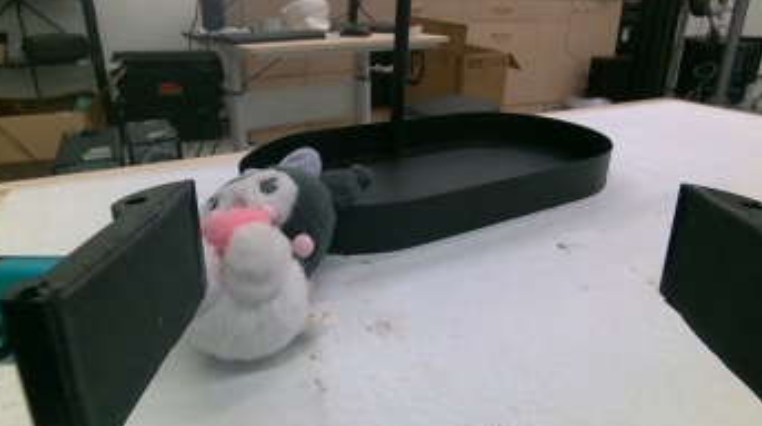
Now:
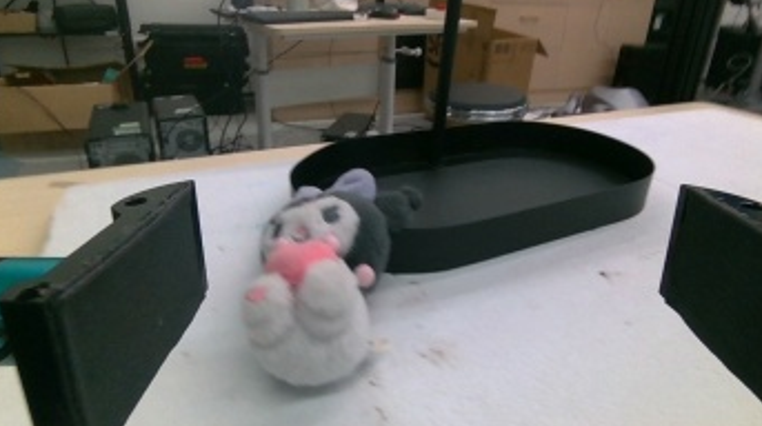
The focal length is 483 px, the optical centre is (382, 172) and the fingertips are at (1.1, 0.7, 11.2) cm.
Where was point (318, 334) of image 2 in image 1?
[246, 299]
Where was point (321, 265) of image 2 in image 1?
[249, 227]
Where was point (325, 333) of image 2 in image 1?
[253, 298]
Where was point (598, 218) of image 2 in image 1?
[559, 196]
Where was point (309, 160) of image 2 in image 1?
[262, 149]
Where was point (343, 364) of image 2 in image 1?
[276, 333]
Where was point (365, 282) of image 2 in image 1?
[303, 251]
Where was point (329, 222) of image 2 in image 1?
[266, 193]
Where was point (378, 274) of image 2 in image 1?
[320, 245]
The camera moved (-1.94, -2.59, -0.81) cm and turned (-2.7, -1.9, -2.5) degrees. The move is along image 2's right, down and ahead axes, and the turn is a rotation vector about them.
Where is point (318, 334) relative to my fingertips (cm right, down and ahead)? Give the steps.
Match in image 1: (246, 299)
Lens distortion: small
Without the rotation = (246, 299) rotated by (2.7, 1.9, 2.5) degrees = (260, 268)
Disparity in y = 268 - 334 = -66 px
Pixels from centre = 268 - 172 = 96 px
Depth = (focal length * move down - pixels from centre * move ahead) / disparity = (483 * (-2.59) - 96 * (-0.81)) / (-66) = (-1250.97 - (-77.76)) / (-66) = -1173.21 / (-66) = 17.8 cm
Right of the camera = (x - centre x) * depth / focal length = (318 - 382) * 17.8 / 483 = -2.4 cm
Down from the camera = (y - centre y) * depth / focal length = (334 - 172) * 17.8 / 483 = 6.0 cm
From the fingertips = (right, down, depth) - fingertips = (-2.4, 6.0, 17.8) - (1.1, 0.7, 11.2) = (-3.5, 5.3, 6.6) cm
Between the fingers? no
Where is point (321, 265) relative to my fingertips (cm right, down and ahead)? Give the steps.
Match in image 1: (249, 227)
Lens distortion: small
Without the rotation = (249, 227) rotated by (2.7, 1.9, 2.5) degrees = (265, 198)
Disparity in y = 198 - 265 = -67 px
Pixels from centre = 198 - 172 = 26 px
Depth = (focal length * move down - pixels from centre * move ahead) / disparity = (483 * (-2.59) - 26 * (-0.81)) / (-67) = (-1250.97 - (-21.06)) / (-67) = -1229.91 / (-67) = 18.4 cm
Right of the camera = (x - centre x) * depth / focal length = (321 - 382) * 18.4 / 483 = -2.3 cm
Down from the camera = (y - centre y) * depth / focal length = (265 - 172) * 18.4 / 483 = 3.5 cm
From the fingertips = (right, down, depth) - fingertips = (-2.3, 3.5, 18.4) - (1.1, 0.7, 11.2) = (-3.4, 2.8, 7.2) cm
Between the fingers? no
